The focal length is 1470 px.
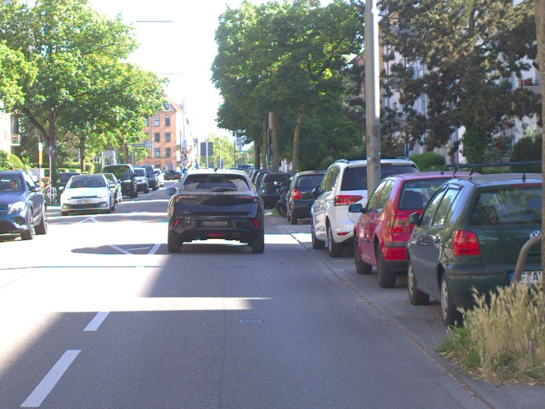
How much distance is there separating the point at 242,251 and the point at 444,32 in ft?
74.3

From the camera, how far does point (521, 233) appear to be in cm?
1331

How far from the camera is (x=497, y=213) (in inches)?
543

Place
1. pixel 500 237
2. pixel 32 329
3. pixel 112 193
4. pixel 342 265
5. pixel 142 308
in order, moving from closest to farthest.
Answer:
pixel 500 237 < pixel 32 329 < pixel 142 308 < pixel 342 265 < pixel 112 193

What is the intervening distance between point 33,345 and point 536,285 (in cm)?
446

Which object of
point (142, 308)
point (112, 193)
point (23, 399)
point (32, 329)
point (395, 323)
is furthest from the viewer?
point (112, 193)

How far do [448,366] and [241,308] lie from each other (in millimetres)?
5144

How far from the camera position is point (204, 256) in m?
26.3

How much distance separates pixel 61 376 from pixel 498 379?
3.25 m

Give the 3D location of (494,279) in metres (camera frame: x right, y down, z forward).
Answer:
(1.98, 0.66, 13.24)

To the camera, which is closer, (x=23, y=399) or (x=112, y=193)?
(x=23, y=399)

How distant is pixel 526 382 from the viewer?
1040cm

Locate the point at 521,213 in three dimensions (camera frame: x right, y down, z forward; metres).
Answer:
(2.23, 0.08, 13.27)

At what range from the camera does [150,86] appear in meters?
75.8

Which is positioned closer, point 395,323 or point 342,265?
point 395,323

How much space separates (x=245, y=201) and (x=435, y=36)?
21.4m

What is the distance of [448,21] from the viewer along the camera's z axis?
44.8 meters

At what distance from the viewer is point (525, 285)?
523 inches

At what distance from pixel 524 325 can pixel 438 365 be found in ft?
4.08

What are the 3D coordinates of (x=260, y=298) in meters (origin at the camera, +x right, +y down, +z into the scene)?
(-0.14, 1.12, 17.69)

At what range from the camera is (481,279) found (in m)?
13.3

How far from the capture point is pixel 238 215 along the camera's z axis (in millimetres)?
25983

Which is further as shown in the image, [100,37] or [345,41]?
[100,37]
